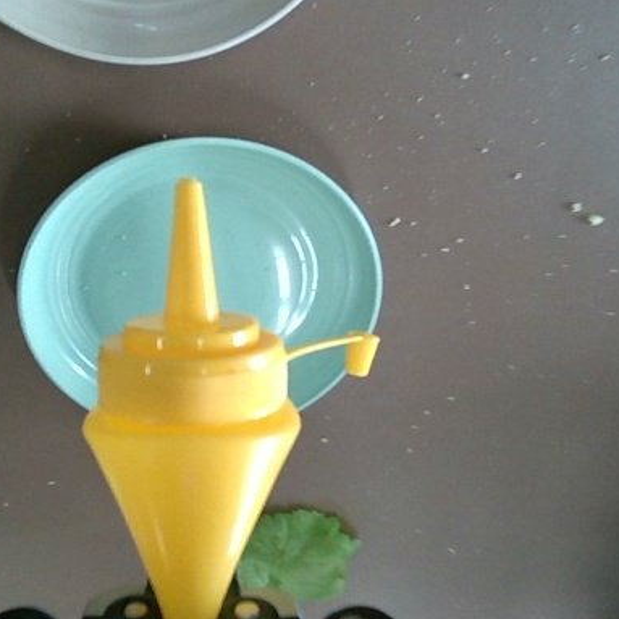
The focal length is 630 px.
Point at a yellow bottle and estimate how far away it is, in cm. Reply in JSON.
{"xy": [193, 424], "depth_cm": 11.1}
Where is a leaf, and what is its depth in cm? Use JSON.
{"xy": [299, 551], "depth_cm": 53.3}
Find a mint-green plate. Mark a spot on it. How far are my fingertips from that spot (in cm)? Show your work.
Where the fingertips would meet: at (203, 565), depth ≈ 16.4 cm
Mint-green plate: at (296, 257), depth ≈ 35.3 cm
Forward = object depth - fingertip depth = 35.3 - 16.4 = 18.9 cm
Right of the fingertips ≈ 4.0 cm
Down from the fingertips ≈ -10.5 cm
Total distance = √(forward² + right² + down²) = √(18.9² + 4.0² + (-10.5)²) = 22.0 cm
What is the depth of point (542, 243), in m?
0.37
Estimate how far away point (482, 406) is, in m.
0.46
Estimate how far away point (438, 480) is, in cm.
50.9
